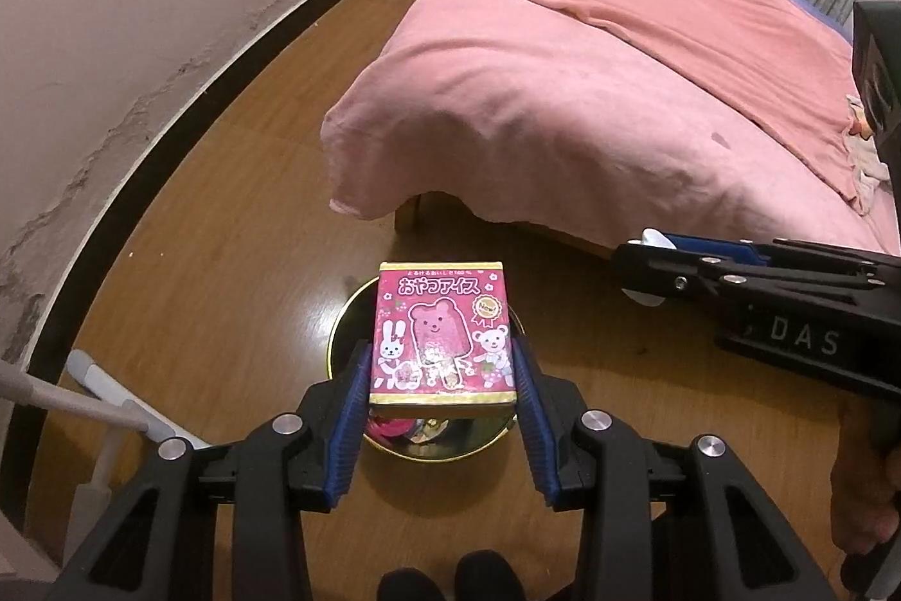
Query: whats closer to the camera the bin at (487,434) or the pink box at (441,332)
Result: The pink box.
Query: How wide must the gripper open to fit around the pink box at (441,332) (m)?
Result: 0.041m.
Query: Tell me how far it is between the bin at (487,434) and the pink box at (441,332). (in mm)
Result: 392mm.
